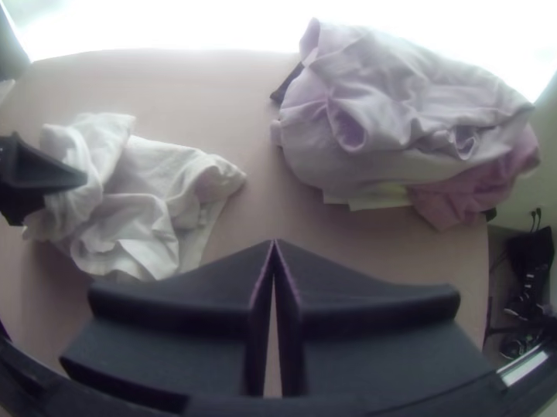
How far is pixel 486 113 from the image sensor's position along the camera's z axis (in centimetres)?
21.8

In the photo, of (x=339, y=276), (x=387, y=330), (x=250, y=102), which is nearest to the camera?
(x=387, y=330)

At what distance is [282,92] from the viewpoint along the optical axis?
1.177ft

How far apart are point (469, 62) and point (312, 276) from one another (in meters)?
0.36

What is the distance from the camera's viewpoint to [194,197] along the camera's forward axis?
0.28 metres

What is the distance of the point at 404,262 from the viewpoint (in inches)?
10.57

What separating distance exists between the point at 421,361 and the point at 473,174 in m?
0.28

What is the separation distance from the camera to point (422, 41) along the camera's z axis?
263 millimetres

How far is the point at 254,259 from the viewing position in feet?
0.26

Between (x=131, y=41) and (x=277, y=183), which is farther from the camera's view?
(x=131, y=41)

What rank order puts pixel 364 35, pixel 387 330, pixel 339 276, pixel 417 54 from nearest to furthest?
pixel 387 330
pixel 339 276
pixel 364 35
pixel 417 54

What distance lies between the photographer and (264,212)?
29.4 centimetres

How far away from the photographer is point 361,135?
0.644ft

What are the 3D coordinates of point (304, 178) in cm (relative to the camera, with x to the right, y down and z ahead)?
(2.6, -3.0, 26.3)

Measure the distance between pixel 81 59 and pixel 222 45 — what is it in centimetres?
39.5

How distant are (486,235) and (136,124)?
0.53 metres

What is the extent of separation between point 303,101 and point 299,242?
0.15 m

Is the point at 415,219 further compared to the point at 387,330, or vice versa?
the point at 415,219

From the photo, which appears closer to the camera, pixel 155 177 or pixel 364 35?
pixel 364 35

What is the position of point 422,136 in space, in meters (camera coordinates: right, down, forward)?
(0.131, -0.062, 0.208)

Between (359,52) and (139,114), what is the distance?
332 millimetres

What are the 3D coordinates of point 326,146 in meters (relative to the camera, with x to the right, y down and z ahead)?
(0.045, -0.057, 0.238)

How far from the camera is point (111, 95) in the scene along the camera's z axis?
1.248 feet
